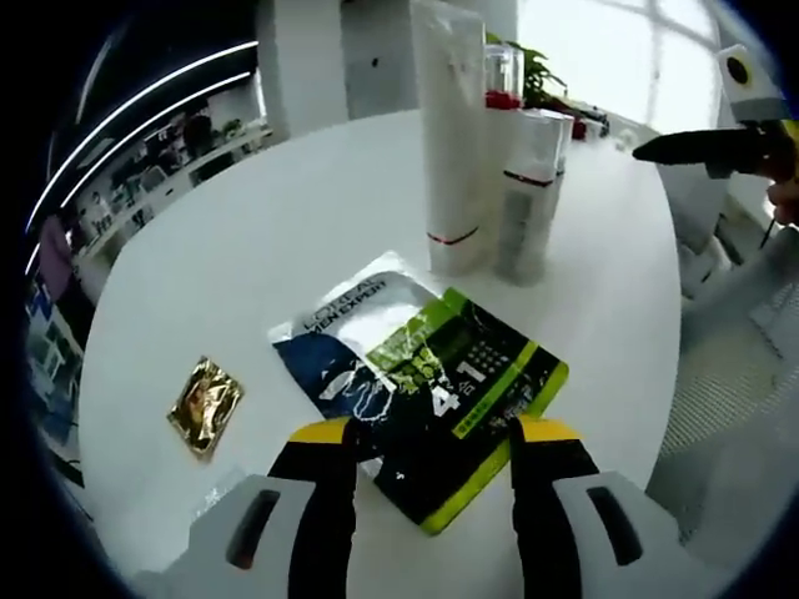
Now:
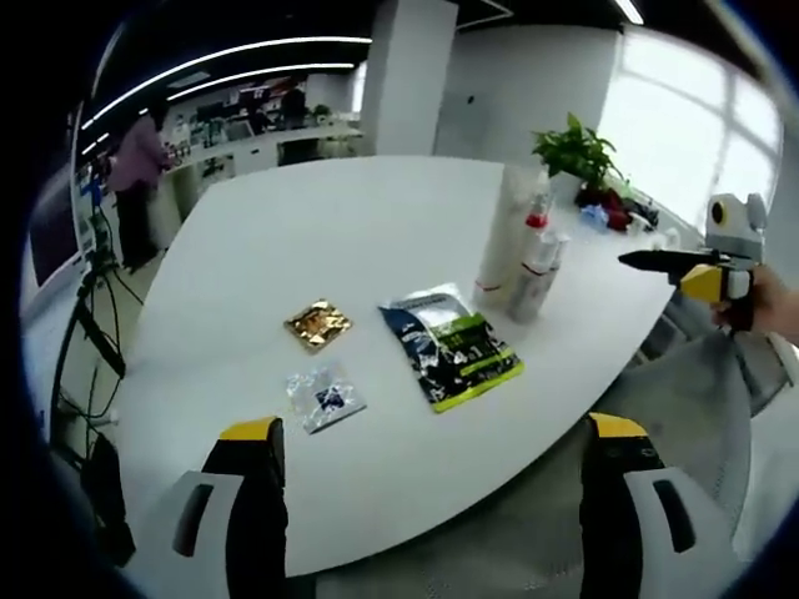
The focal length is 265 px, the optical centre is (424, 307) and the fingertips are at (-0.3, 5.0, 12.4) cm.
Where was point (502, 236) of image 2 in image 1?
[450, 130]
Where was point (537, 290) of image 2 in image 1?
[542, 216]
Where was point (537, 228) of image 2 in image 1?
[508, 111]
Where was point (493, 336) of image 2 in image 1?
[492, 326]
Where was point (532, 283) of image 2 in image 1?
[535, 205]
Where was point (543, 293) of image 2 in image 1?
[548, 223]
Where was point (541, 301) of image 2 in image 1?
[546, 237]
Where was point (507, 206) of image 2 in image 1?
[442, 64]
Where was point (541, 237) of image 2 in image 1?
[526, 115]
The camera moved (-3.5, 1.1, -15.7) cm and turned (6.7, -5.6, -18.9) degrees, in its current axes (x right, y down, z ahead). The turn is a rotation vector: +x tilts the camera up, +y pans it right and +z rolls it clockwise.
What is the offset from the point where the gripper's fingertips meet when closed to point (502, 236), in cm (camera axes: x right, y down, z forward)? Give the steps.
Same point in image 1: (450, 130)
Lens distortion: too large to triangulate
Depth by eye ≈ 27.9 cm
Right of the camera ≈ 8.7 cm
Down from the camera ≈ -7.9 cm
Offset = (right, down, depth) - fingertips = (8.7, -7.9, 27.9) - (-0.3, 5.0, 12.4) = (9.0, -12.9, 15.5) cm
Is that point where the fingertips would close? no
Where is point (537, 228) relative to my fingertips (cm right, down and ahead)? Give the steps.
Same point in image 1: (508, 111)
Lens distortion: too large to triangulate
Depth by eye ≈ 29.1 cm
Right of the camera ≈ 13.7 cm
Down from the camera ≈ -9.6 cm
Offset = (right, down, depth) - fingertips = (13.7, -9.6, 29.1) - (-0.3, 5.0, 12.4) = (14.0, -14.6, 16.7) cm
Is that point where the fingertips would close? no
